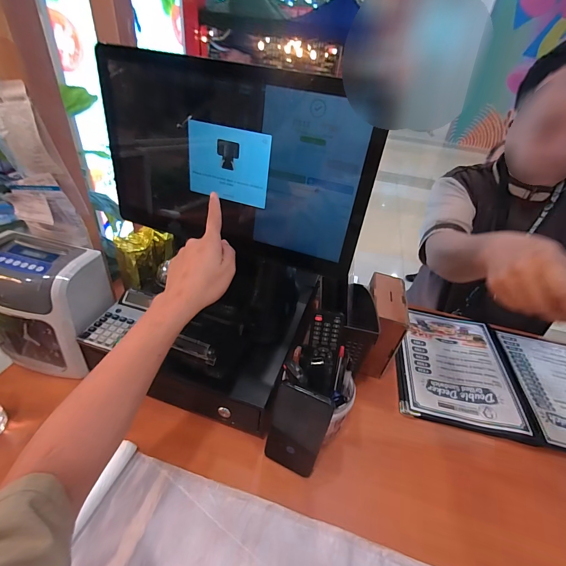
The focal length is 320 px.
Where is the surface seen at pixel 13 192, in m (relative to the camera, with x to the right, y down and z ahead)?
(-0.412, -0.138, 0.484)

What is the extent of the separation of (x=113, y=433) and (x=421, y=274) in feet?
2.903

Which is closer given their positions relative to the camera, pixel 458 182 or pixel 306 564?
pixel 306 564

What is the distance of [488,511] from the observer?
482 millimetres

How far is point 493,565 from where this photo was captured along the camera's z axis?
43.0 cm

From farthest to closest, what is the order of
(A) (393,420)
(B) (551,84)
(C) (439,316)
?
(C) (439,316) > (B) (551,84) > (A) (393,420)

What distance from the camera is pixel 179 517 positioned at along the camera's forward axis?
0.419 m

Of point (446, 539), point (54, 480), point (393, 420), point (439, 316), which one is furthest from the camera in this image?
point (439, 316)

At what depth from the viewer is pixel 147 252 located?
2.117 ft

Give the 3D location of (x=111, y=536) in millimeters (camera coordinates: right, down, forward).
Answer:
(-217, 320, 399)

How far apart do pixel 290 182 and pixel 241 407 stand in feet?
1.124

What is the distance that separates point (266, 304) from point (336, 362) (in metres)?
0.150

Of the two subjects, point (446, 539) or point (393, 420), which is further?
point (393, 420)

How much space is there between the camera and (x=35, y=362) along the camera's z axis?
0.610 m

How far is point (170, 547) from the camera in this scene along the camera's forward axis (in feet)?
1.296

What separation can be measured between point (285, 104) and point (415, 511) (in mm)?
592

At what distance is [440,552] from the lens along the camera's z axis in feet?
1.433

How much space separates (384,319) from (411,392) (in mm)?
169

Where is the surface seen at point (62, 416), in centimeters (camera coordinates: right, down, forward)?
(-18.6, 11.3, 26.7)

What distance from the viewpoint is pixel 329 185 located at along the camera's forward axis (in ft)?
1.272

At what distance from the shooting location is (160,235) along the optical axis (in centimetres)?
68.9

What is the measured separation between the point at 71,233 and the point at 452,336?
826 mm

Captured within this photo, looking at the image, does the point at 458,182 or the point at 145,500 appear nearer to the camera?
the point at 145,500
